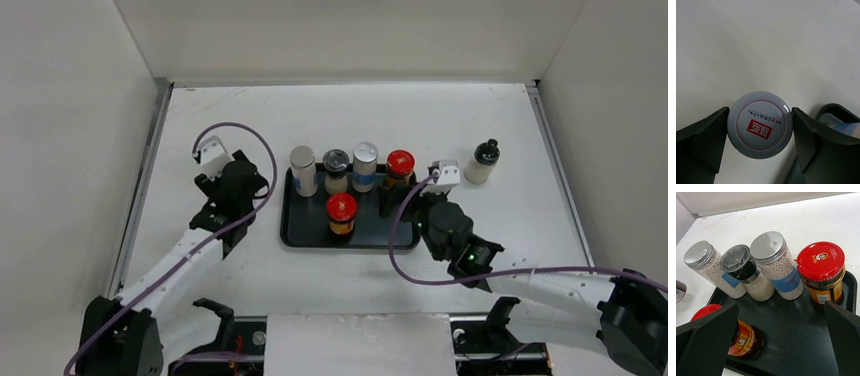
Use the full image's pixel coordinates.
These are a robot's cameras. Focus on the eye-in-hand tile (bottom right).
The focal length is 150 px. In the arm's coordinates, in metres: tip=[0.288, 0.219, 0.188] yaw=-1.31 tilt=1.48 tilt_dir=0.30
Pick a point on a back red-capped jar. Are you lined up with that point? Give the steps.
Back red-capped jar: pixel (821, 269)
Where the gripper would land if it went straight down: (811, 343)
Gap right in the image ~ 0.044 m
Gap up in the image ~ 0.059 m
Image right, in the arm's axes = (cos(yaw), sin(yaw)) = (cos(-1.31), sin(-1.31)) = (0.258, -0.966)
Image up, in the arm's axes = (-sin(yaw), cos(yaw)) = (0.966, 0.258)
Move = gap right * image right + gap up * image up = 0.044 * (0.258, -0.966) + 0.059 * (0.966, 0.258) = (0.068, -0.027) m
New position = tip + move = (0.288, 0.219) + (0.068, -0.027) = (0.356, 0.192) m
Distance to move = sqrt(0.068**2 + (-0.027)**2) = 0.073 m
Lined up (within 0.02 m)? 0.073 >= 0.02, so no
